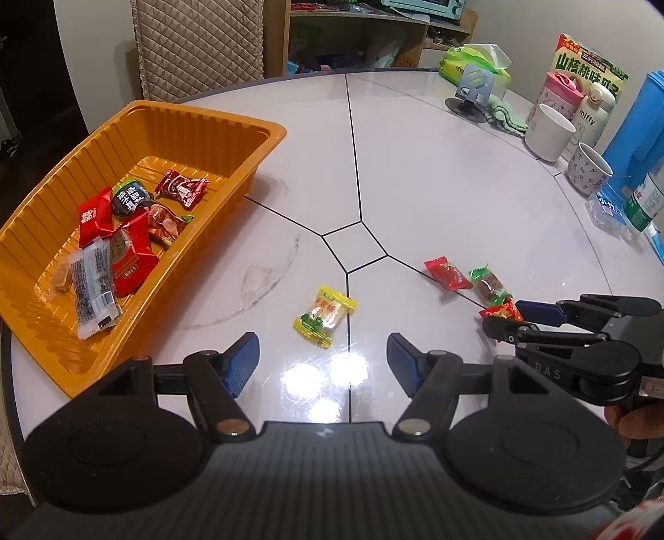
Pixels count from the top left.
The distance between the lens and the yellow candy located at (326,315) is 0.227 meters.
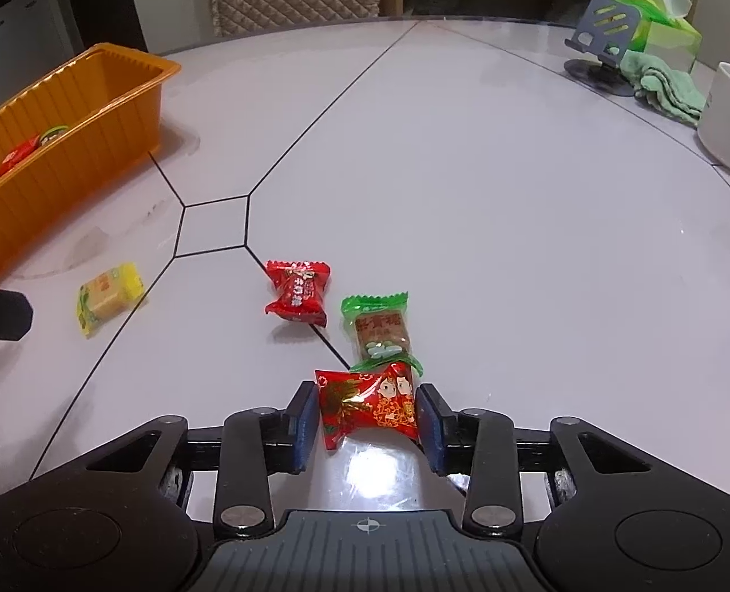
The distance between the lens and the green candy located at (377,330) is 0.180 meters.
